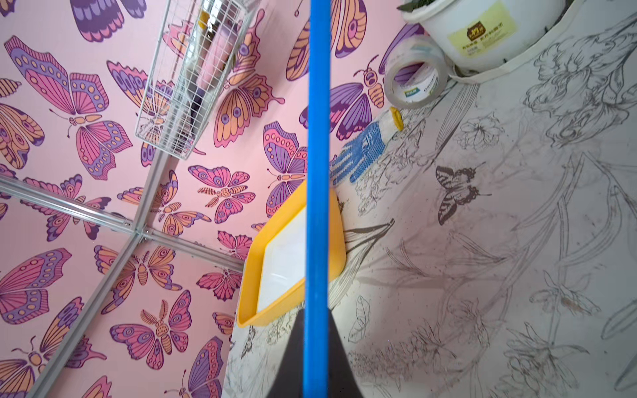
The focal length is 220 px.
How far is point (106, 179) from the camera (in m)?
0.67
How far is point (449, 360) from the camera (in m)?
0.24
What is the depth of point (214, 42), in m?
0.31
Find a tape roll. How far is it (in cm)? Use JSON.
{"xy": [416, 75], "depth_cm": 47.2}
